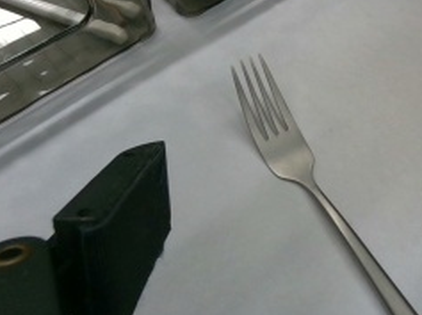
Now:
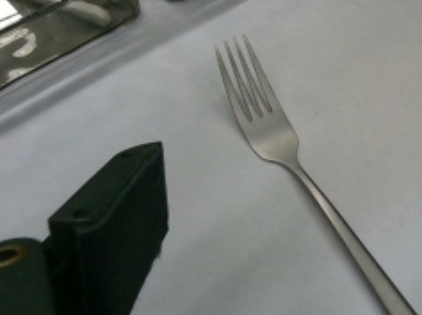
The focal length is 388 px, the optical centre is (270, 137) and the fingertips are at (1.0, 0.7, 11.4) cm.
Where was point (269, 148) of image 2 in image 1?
[286, 167]
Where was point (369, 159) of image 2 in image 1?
[384, 176]
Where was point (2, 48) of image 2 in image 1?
[26, 70]
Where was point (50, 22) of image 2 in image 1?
[71, 42]
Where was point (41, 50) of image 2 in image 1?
[62, 70]
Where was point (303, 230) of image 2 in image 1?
[315, 242]
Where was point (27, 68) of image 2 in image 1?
[48, 88]
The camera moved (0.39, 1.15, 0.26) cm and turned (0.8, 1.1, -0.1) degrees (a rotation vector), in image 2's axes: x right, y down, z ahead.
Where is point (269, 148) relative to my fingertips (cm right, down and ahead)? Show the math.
In image 1: (286, 167)
Lens distortion: small
Without the rotation = (286, 167) rotated by (-0.8, -1.1, 0.1) degrees = (279, 172)
Shift in y = 172 - 148 = 24 px
Pixels from centre = 172 - 137 = 35 px
Depth = (focal length · move down - pixels from centre · move ahead) / shift = (388 · 1.15 - 35 · 0.26) / 24 = (446.2 - 9.1) / 24 = 437.1 / 24 = 18.2 cm
Right of the camera = (x - centre x) · depth / focal length = (269 - 270) · 18.2 / 388 = 0.0 cm
Down from the camera = (y - centre y) · depth / focal length = (148 - 137) · 18.2 / 388 = 0.5 cm
Offset = (right, down, depth) - fingertips = (0.0, 0.5, 18.2) - (1.0, 0.7, 11.4) = (-1.0, -0.2, 6.8) cm
Would the fingertips close on that exact spot? no
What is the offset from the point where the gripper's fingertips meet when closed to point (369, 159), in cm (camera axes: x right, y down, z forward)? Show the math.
In image 1: (384, 176)
Lens distortion: small
Without the rotation = (384, 176) rotated by (-0.8, -1.1, 0.1) degrees = (376, 181)
Shift in y = 181 - 159 = 22 px
Pixels from centre = 181 - 137 = 44 px
Depth = (focal length · move down - pixels from centre · move ahead) / shift = (388 · 1.15 - 44 · 0.26) / 22 = (446.2 - 11.44) / 22 = 434.76 / 22 = 19.8 cm
Right of the camera = (x - centre x) · depth / focal length = (369 - 270) · 19.8 / 388 = 5.1 cm
Down from the camera = (y - centre y) · depth / focal length = (159 - 137) · 19.8 / 388 = 1.1 cm
Offset = (right, down, depth) - fingertips = (5.1, 1.1, 19.8) - (1.0, 0.7, 11.4) = (4.1, 0.4, 8.4) cm
Would the fingertips close on that exact spot? no
